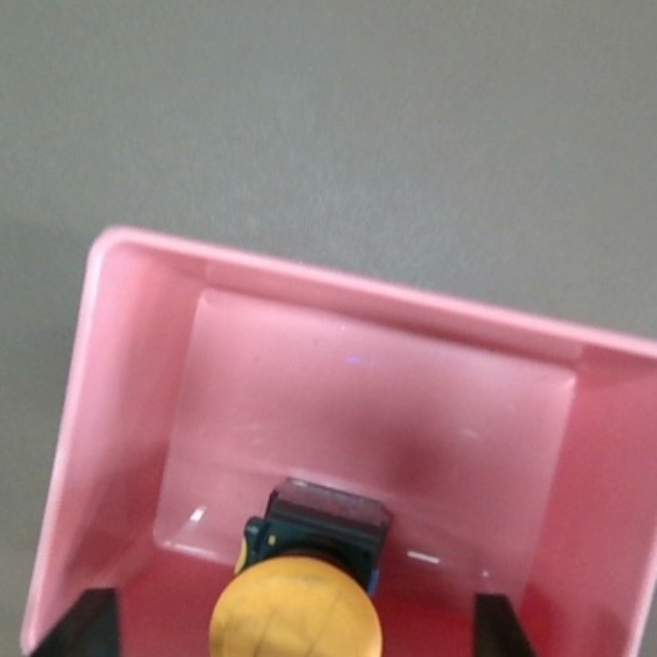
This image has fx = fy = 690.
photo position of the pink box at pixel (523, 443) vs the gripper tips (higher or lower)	higher
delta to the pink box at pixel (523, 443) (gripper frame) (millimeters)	right 69 / up 27 / forward 66
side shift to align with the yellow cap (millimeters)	left 1
